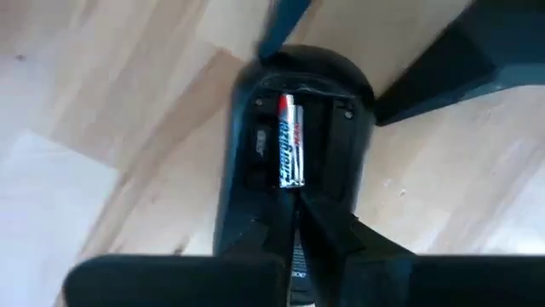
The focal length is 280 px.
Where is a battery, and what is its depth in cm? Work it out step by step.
Pixel: (290, 111)
Edges: (290, 94), (292, 187)
Size in the image = sqrt((292 - 290)^2 + (187 - 94)^2) = 93 px
True size ≈ 3.4 cm
Depth = focal length * true size / size in the image = 280 * 3.4 / 93 = 10.2 cm
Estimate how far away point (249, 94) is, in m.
0.102
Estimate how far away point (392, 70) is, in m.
0.132
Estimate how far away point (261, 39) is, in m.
0.119
